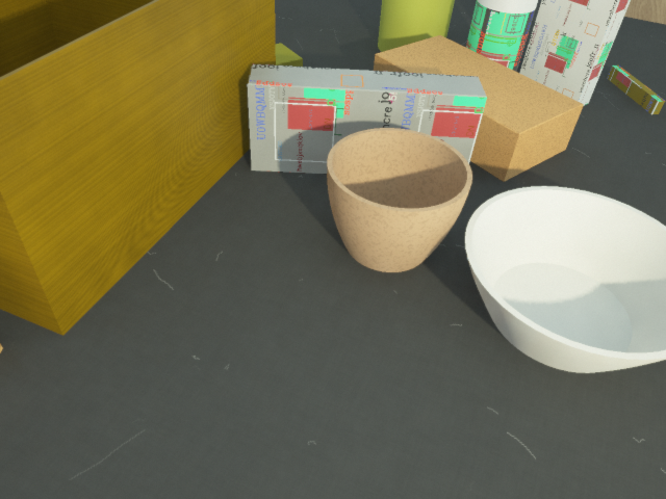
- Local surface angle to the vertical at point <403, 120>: 0°
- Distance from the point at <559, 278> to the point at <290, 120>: 22.0 cm
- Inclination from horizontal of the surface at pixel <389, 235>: 81°
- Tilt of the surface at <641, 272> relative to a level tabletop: 61°
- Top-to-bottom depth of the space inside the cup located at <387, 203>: 5.6 cm
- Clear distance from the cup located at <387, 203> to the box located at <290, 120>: 3.4 cm
